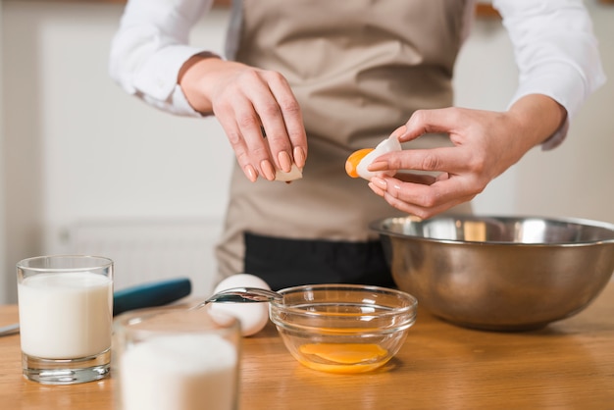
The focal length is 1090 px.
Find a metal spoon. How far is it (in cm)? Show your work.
Position in the image: (241, 296)
Opposite edges: (190, 308), (281, 294)
Apparent span = √((281 - 190)² + (308 - 294)²) = 92 px
Actual span ≈ 7.0 cm
Distance from the camera = focal length × actual span / apparent span = 1090 × 7.0 / 92 = 82.9 cm
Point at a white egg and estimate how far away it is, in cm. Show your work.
Position in the image: (244, 310)
Opposite edges: (230, 276), (257, 332)
Apparent span = √((257 - 230)² + (332 - 276)²) = 62 px
Actual span ≈ 4.9 cm
Distance from the camera = focal length × actual span / apparent span = 1090 × 4.9 / 62 = 86.1 cm
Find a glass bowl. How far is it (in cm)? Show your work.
Position in the image: (343, 326)
Opposite edges: (271, 320), (412, 324)
Apparent span = √((412 - 271)² + (324 - 320)²) = 141 px
Actual span ≈ 10.1 cm
Distance from the camera = focal length × actual span / apparent span = 1090 × 10.1 / 141 = 78.1 cm
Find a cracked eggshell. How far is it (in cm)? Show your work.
Position in the image: (375, 154)
Opposite edges: (359, 176), (396, 138)
Apparent span = √((396 - 359)² + (176 - 138)²) = 53 px
Actual span ≈ 4.1 cm
Distance from the camera = focal length × actual span / apparent span = 1090 × 4.1 / 53 = 84.3 cm
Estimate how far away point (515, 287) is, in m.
0.85
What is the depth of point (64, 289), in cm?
74.4
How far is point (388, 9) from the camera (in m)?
1.06
